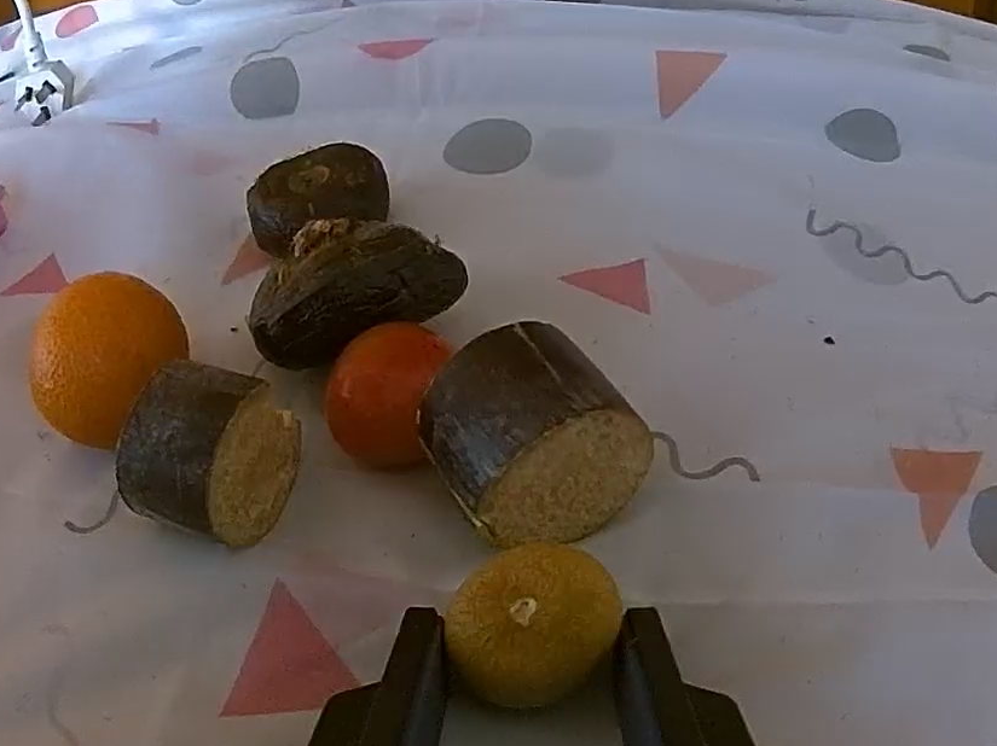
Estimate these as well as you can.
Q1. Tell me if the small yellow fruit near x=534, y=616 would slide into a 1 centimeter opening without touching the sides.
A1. Nope

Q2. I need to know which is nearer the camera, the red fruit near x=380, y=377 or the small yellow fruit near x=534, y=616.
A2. Looks like the small yellow fruit.

